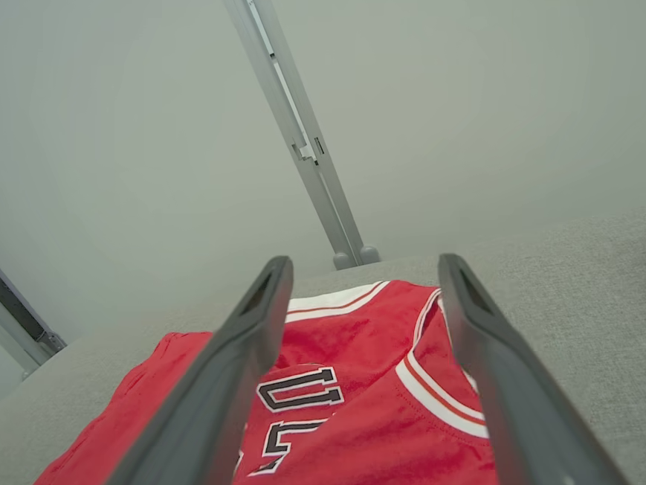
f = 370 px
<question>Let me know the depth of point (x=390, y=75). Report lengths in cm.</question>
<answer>About 65.5 cm from the camera.</answer>
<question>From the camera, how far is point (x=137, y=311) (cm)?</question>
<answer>I'd estimate 109.9 cm.</answer>
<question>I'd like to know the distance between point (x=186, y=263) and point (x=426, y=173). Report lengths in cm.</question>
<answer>Best guess: 64.5 cm.</answer>
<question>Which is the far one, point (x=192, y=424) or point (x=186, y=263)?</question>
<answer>Point (x=186, y=263).</answer>
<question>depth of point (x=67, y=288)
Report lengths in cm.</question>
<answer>Approximately 112.5 cm.</answer>
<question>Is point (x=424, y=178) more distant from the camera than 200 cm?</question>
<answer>no</answer>
